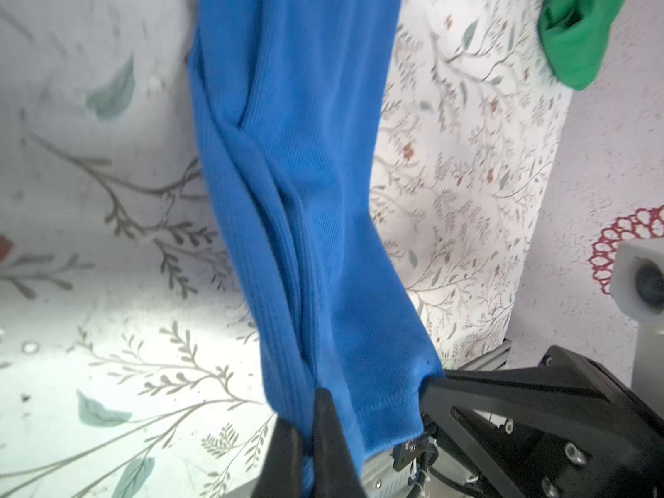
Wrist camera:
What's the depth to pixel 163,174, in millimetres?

Its depth is about 116 mm.

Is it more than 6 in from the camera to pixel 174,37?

No

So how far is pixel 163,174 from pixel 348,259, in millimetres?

Somewhere around 115 mm.

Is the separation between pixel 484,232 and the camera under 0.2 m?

No

